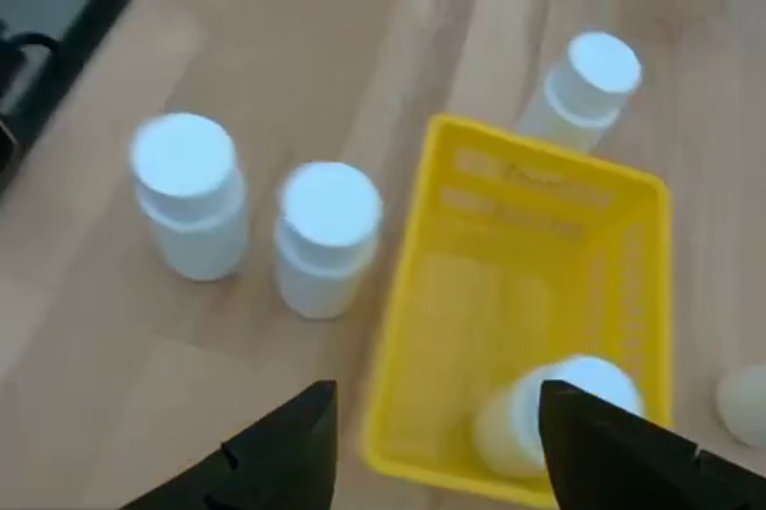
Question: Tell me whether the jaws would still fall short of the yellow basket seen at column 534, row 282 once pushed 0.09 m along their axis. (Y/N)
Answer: Y

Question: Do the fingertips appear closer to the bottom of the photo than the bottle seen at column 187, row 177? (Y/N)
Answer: Y

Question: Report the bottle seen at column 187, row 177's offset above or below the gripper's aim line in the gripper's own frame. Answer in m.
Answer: up by 0.031 m

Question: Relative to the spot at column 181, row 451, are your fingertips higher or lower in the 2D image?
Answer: higher

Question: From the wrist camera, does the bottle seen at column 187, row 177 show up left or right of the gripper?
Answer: left

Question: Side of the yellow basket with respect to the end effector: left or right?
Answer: right

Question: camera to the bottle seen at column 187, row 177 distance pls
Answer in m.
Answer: about 0.191 m

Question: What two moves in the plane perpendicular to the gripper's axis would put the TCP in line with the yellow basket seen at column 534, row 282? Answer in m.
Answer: right by 0.067 m / down by 0.031 m

